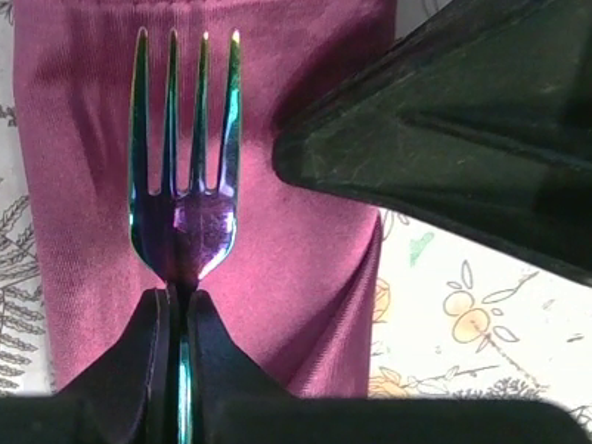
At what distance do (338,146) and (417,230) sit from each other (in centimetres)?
5.6

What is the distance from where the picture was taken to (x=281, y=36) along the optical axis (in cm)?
14.2

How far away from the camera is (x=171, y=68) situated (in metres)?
0.124

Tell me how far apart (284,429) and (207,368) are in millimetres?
62

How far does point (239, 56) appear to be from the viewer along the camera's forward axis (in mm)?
129

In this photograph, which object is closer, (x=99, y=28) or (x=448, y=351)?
(x=99, y=28)

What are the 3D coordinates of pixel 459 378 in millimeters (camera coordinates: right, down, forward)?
(52, 51, 218)

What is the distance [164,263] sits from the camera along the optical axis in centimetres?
13.3

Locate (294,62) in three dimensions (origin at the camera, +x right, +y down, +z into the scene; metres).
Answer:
(-0.001, -0.037, 0.150)

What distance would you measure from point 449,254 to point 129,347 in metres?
0.123

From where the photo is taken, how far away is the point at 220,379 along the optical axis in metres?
0.088

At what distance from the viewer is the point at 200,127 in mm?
127

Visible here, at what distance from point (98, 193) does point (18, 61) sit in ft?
0.111

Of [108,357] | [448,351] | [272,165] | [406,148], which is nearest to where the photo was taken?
[108,357]

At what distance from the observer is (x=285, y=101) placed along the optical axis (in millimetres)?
157

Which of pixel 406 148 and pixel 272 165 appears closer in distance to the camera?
pixel 406 148

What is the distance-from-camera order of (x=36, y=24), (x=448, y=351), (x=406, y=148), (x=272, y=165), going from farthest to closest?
(x=448, y=351) → (x=272, y=165) → (x=406, y=148) → (x=36, y=24)

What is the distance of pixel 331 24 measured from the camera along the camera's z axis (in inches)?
5.66

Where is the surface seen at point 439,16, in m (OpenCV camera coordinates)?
(0.029, -0.043, 0.138)

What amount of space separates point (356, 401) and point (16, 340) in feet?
0.520

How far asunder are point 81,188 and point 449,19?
3.37 inches

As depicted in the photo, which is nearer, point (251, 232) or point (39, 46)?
point (39, 46)

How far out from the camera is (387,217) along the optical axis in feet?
0.620
